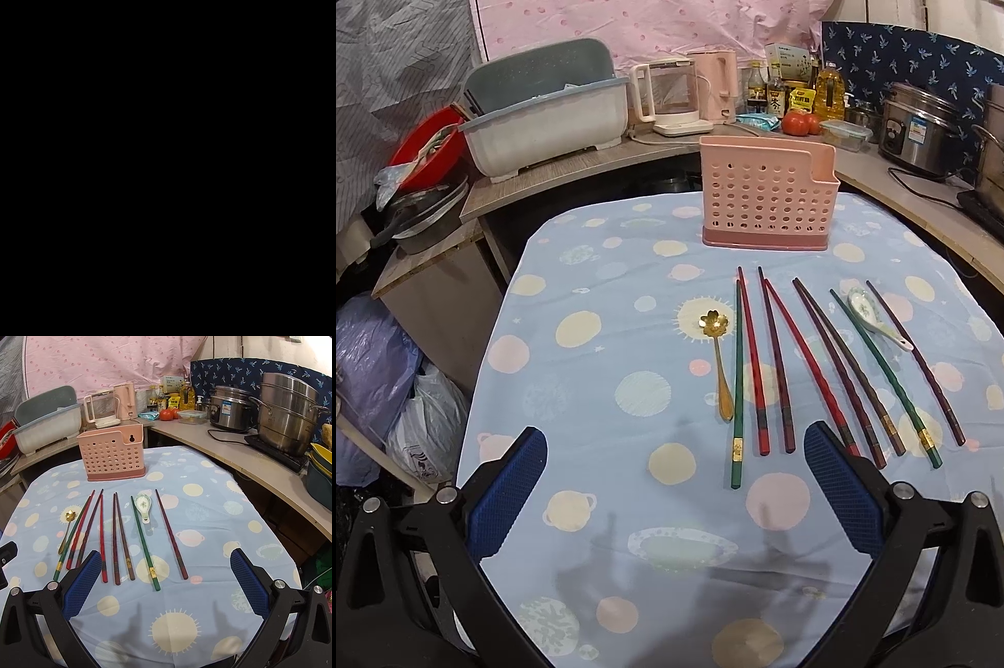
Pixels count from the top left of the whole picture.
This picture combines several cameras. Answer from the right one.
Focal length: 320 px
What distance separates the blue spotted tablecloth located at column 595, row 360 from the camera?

30.7 centimetres

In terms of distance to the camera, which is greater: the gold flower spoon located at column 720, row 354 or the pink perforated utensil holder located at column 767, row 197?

the pink perforated utensil holder

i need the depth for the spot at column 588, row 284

39.3 centimetres

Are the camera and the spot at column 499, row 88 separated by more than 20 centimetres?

yes

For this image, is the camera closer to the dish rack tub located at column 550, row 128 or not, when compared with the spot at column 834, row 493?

no

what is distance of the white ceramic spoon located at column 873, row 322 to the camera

30.9 centimetres

